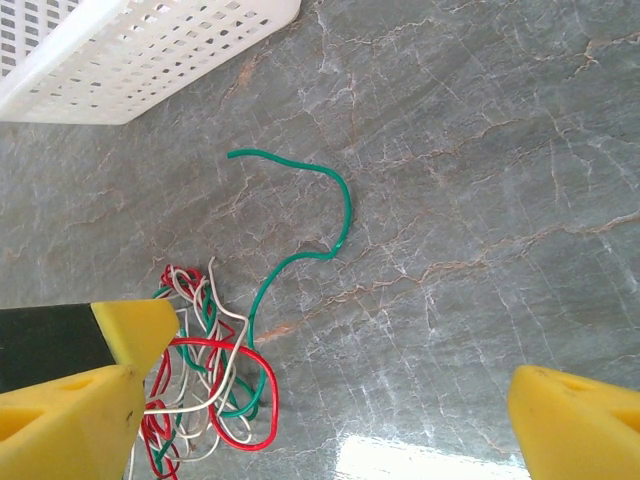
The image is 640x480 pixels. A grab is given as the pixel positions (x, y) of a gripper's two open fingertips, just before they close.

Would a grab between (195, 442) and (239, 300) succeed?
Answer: Yes

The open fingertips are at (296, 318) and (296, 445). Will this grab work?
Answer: No

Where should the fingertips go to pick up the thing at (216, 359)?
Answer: [[226, 310], [226, 450]]

